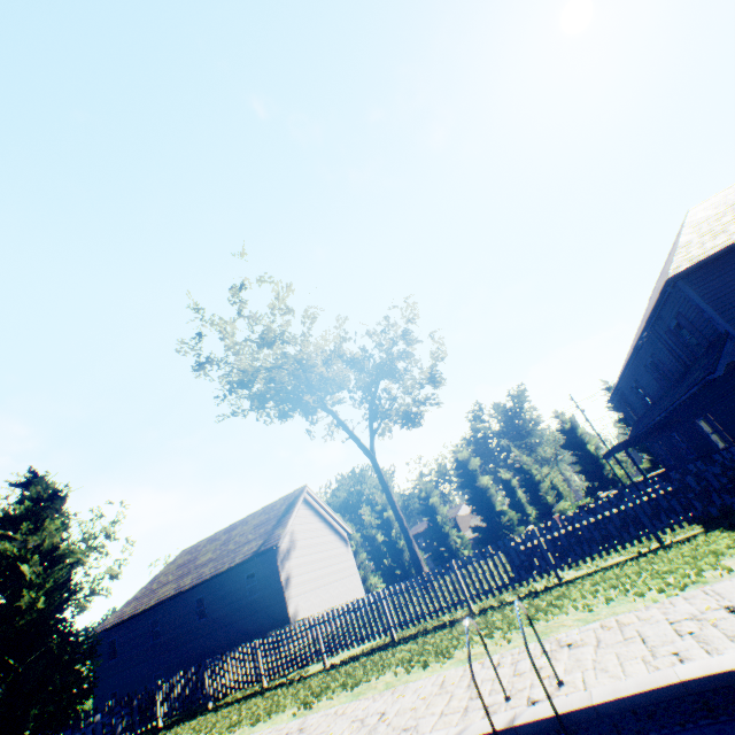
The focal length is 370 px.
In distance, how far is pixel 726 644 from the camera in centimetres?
372

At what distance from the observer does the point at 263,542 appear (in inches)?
1056

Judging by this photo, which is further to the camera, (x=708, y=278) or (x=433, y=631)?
(x=708, y=278)

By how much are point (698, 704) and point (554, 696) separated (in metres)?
1.36

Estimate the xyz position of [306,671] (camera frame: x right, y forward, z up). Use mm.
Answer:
(-2053, 12281, -10151)

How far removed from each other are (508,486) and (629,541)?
51.1 meters

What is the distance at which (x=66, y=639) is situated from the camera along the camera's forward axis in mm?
15875

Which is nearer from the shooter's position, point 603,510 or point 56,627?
point 603,510

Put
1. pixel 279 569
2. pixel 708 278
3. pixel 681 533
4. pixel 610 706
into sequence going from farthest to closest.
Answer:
1. pixel 279 569
2. pixel 708 278
3. pixel 681 533
4. pixel 610 706

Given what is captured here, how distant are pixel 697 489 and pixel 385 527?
118 feet

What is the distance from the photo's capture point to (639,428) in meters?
24.0

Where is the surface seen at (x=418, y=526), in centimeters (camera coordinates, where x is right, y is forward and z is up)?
(1002, 7206, -3119)

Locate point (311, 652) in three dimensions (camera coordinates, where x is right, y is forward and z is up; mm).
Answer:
(-1867, 12320, -9567)

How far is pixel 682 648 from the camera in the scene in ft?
13.1

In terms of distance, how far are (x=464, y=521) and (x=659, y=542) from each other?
213ft

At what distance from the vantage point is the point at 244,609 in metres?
25.4

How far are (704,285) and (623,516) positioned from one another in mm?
9274

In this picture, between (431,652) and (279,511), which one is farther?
(279,511)

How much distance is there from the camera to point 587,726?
363cm

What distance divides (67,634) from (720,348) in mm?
28050

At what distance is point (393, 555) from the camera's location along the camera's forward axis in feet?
134

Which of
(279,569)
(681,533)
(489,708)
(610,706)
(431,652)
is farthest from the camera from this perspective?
(279,569)

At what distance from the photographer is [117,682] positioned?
2839 cm
